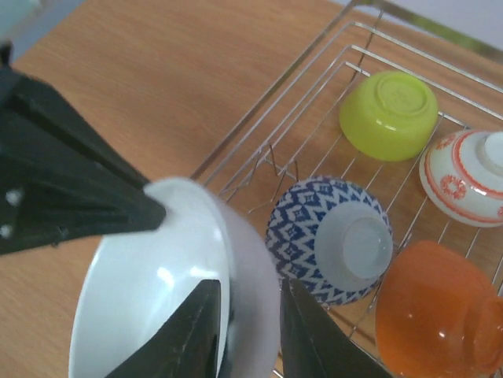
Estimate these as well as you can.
width of the lime green bowl at column 388, row 116? [cm] Tell me briefly. I'd estimate 10.2 centimetres.
What's the spatial distance between the white bowl at column 461, row 165 and the lime green bowl at column 388, row 116? [cm] Tell me briefly. approx 8.9 centimetres
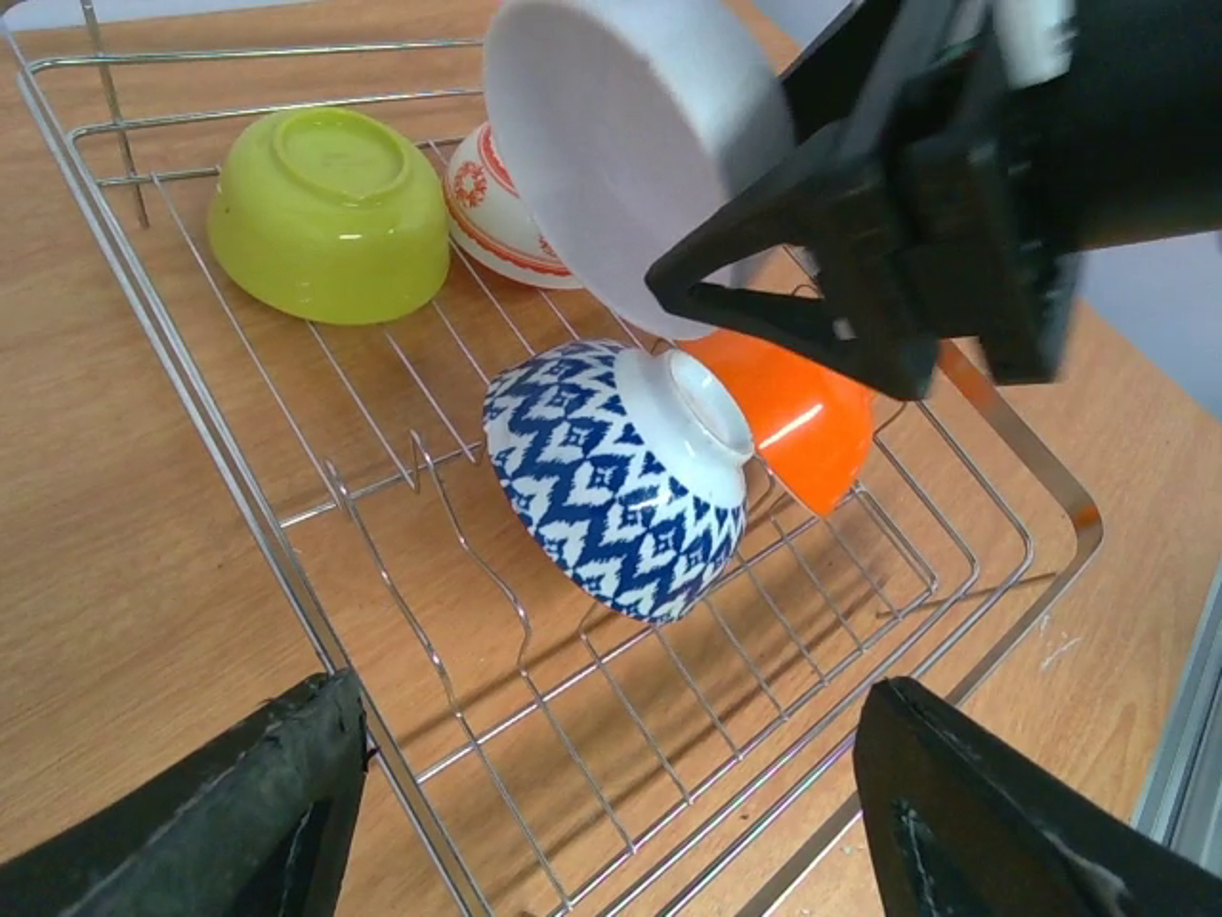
width of the patterned bowl at column 617, row 444? [cm] Tell me briefly. I'd estimate 10.0 centimetres.
What's the spatial distance between the patterned bowl at column 617, row 444 and the white bowl at column 493, row 228? [cm] Tell me briefly. approx 19.1 centimetres
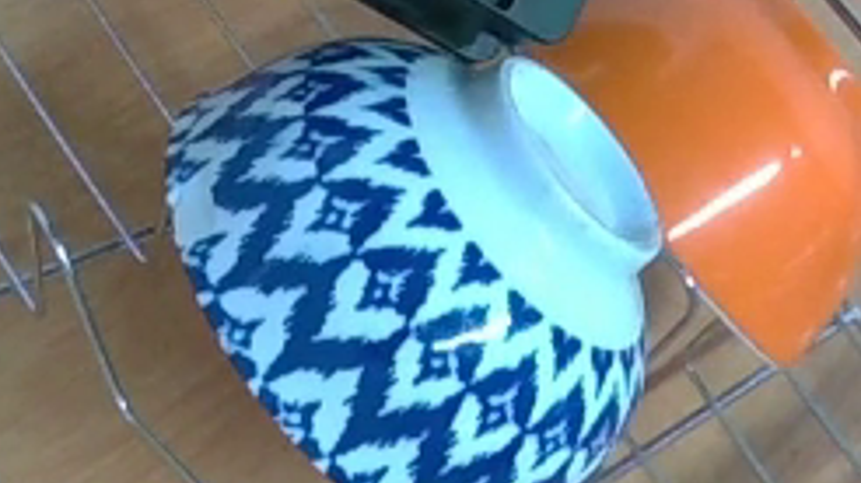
What's the spatial distance between the patterned bowl at column 414, row 229 and the orange bowl at column 740, row 113? [cm] Tell me briefly. approx 10.6 centimetres
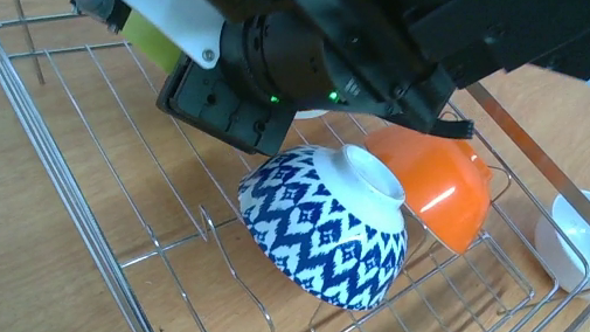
What's the spatial distance between the patterned bowl at column 319, row 206 and the orange bowl at column 441, row 171? [cm] Tell me briefly. approx 10.8 centimetres
